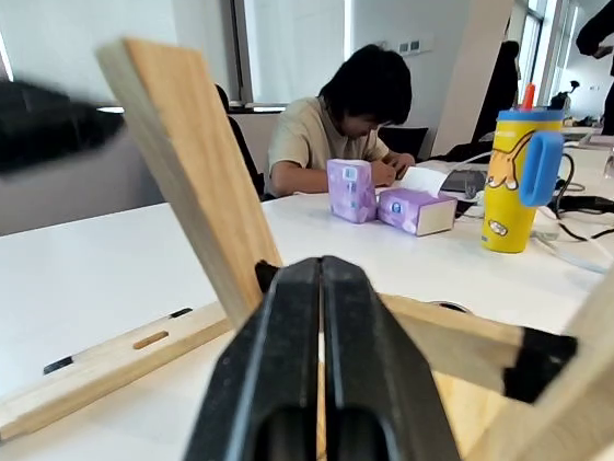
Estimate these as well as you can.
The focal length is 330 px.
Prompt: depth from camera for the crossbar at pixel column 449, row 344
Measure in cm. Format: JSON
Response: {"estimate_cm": 11}

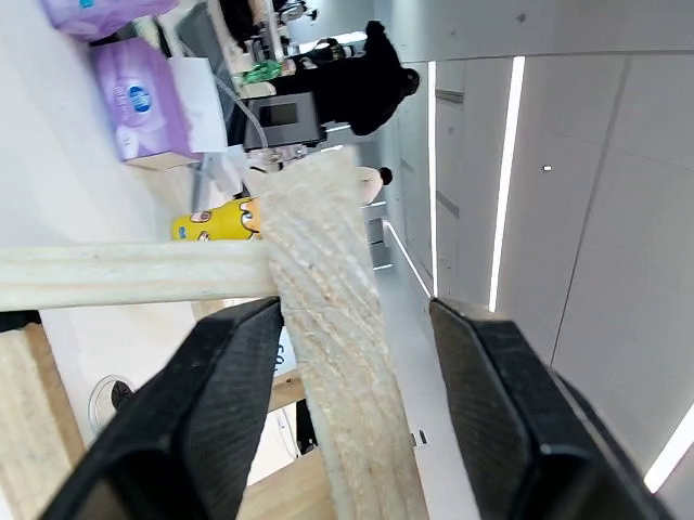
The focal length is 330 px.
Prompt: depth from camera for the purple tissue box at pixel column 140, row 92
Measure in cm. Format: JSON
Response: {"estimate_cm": 36}

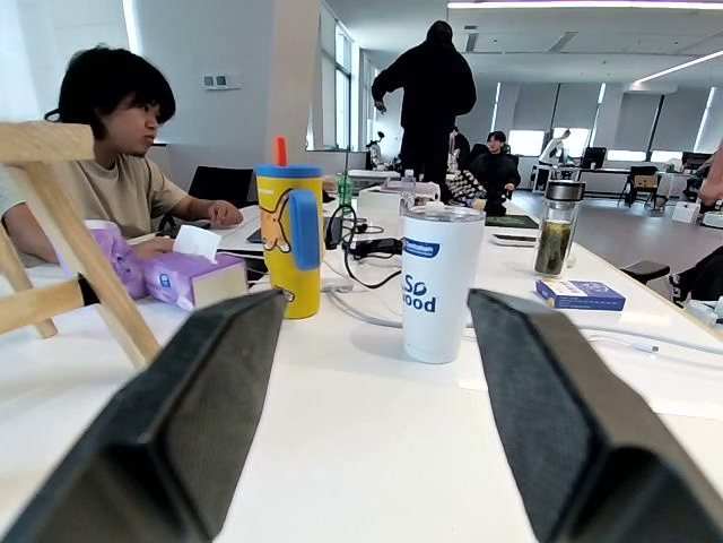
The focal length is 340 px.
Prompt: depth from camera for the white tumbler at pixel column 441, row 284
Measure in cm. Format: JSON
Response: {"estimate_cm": 35}

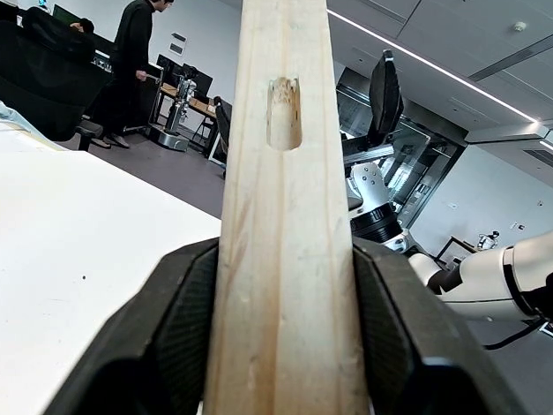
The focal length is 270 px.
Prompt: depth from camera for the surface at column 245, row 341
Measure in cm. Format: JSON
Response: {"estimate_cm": 7}

